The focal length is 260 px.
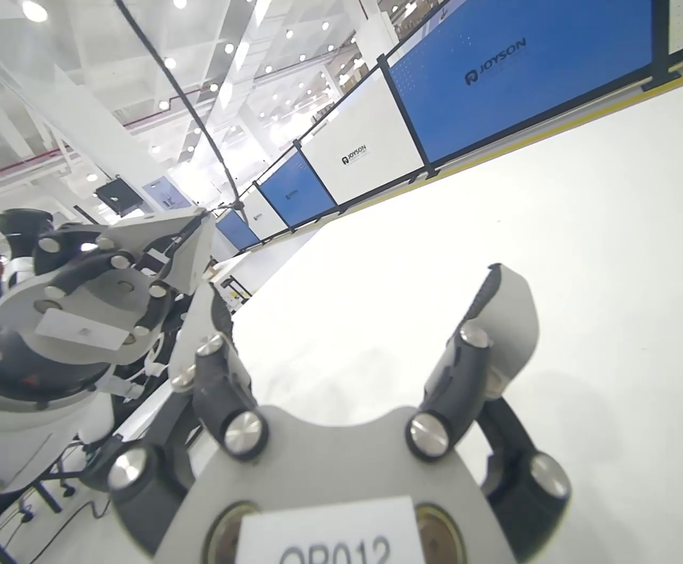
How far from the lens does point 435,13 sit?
1687mm

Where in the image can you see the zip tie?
(202, 127)

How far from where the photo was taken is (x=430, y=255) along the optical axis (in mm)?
329

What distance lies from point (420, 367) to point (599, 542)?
0.403 feet

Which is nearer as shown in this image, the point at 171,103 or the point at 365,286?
the point at 365,286

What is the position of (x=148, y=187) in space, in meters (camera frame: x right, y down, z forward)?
(-3.544, -1.447, 4.215)

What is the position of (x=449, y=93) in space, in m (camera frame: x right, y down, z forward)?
(0.831, -1.411, 1.947)

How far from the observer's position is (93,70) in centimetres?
486.5

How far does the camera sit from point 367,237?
507 mm

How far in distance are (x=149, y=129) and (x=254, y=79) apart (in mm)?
3327

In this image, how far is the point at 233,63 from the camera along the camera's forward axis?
264.88 inches

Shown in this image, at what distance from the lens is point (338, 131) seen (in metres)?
2.610

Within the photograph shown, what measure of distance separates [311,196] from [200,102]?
251.90 inches

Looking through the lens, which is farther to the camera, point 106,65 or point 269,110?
point 269,110

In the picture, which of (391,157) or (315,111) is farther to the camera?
(315,111)

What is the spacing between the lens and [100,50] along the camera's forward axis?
4721 millimetres

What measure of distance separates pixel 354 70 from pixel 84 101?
24.233 ft

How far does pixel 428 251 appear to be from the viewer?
1.108 feet
